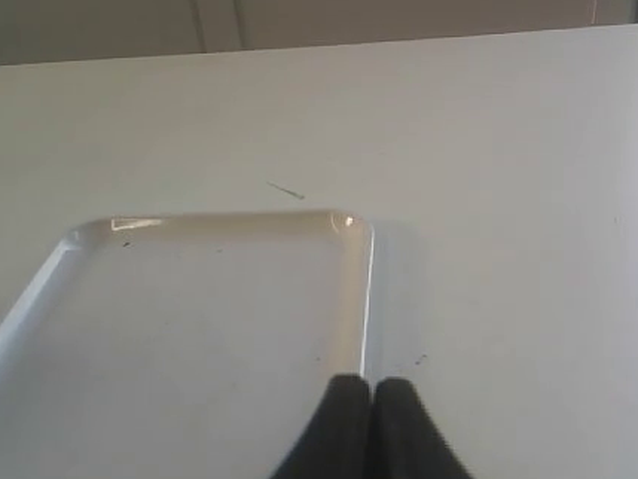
What's the z-distance of the surface at <548, 118> from the camera?
(a) 0.53 meters
(b) 0.18 meters
(c) 0.37 meters
(d) 0.26 meters
(a)
Work out how far the surface at <567, 475> is from the camera's viewpoint.
(a) 0.18 meters
(b) 0.29 meters
(b)
Farther one, the surface at <490, 174> or the surface at <570, 391>?
(a) the surface at <570, 391>
(b) the surface at <490, 174>
(b)
Assess if the surface at <548, 283> is at a larger distance from the camera than the surface at <634, 432>.
(a) Yes
(b) No
(a)
what is distance of the surface at <629, 432> to the camera
(a) 0.30 meters
(b) 0.50 meters
(a)
Please give distance of the surface at <634, 432> from the surface at <548, 283>.
(a) 0.42 meters
(b) 0.21 meters
(c) 0.10 meters
(d) 0.87 meters
(c)
